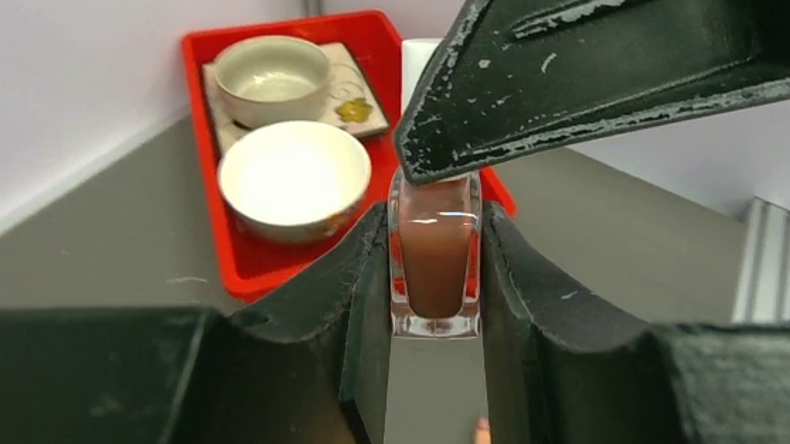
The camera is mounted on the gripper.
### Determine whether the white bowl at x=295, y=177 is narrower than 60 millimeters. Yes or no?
No.

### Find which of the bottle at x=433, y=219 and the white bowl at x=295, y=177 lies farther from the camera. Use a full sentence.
Given the bottle at x=433, y=219 and the white bowl at x=295, y=177, the farther one from the lens is the white bowl.

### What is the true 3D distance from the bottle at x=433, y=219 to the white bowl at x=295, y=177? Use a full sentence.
The distance separating the bottle at x=433, y=219 and the white bowl at x=295, y=177 is roughly 50.5 centimeters.

